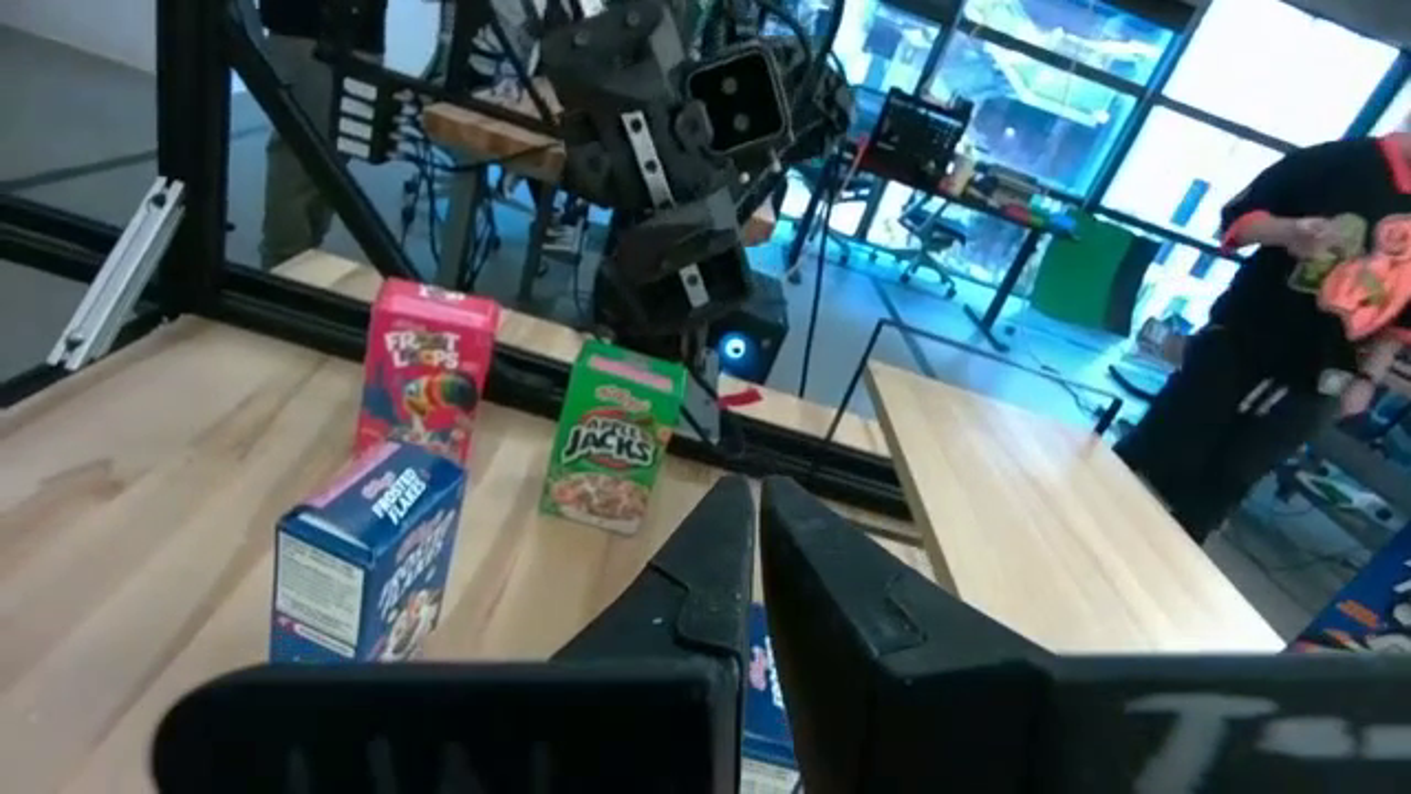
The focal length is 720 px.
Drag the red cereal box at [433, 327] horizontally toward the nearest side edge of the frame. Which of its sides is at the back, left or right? right
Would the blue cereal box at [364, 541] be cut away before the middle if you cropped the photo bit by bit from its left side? yes
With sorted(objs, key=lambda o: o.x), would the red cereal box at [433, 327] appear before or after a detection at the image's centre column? before
